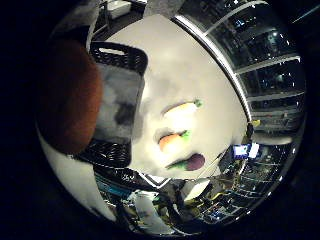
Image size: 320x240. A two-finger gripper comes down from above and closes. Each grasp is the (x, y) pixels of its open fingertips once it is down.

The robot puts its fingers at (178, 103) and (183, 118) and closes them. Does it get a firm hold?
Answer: Yes

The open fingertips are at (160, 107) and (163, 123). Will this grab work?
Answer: No

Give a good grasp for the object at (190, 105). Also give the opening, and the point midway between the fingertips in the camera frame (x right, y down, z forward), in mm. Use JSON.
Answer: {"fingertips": [[178, 103], [182, 118]], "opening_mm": 77, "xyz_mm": [52, 54, 352]}

